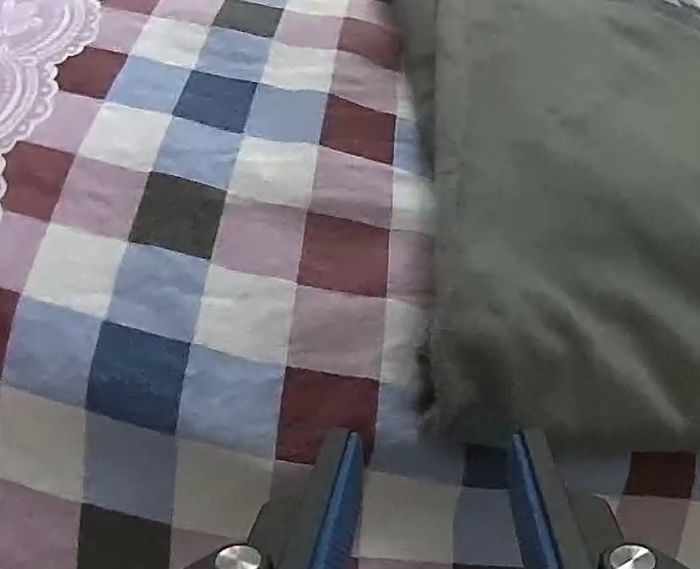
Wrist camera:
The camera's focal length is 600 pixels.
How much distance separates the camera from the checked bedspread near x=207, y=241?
The checked bedspread near x=207, y=241 sits 6.5 inches from the camera.
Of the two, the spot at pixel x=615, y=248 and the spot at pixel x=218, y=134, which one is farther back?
Given the spot at pixel x=615, y=248 and the spot at pixel x=218, y=134, the farther one from the lens is the spot at pixel x=218, y=134.
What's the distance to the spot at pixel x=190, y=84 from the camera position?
Measured from the camera, the spot at pixel x=190, y=84 is 7.6 inches away.
